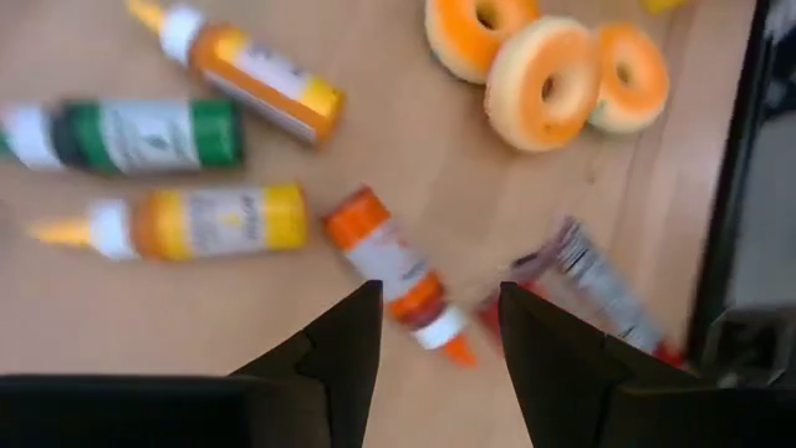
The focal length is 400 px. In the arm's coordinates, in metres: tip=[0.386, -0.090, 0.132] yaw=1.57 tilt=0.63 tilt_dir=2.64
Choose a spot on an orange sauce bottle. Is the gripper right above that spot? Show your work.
Orange sauce bottle: pixel (396, 274)
Spot straight below the gripper: (344, 303)
Gap right in the image ≈ 0.023 m
Gap up in the image ≈ 0.015 m
Image right, in the arm's axes = (cos(yaw), sin(yaw)) = (cos(1.57), sin(1.57)) = (0.001, 1.000)
Image up, in the arm's axes = (-sin(yaw), cos(yaw)) = (-1.000, 0.001)
Move = gap right · image right + gap up · image up = 0.023 · (0.001, 1.000) + 0.015 · (-1.000, 0.001) = (-0.015, 0.023) m
Goal = tip + move = (0.386, -0.090) + (-0.015, 0.023) = (0.371, -0.067) m
Distance to move = √((-0.015)² + 0.023²) = 0.027 m
Lined up (within 0.02 m)? 0.027 ≥ 0.02, so no
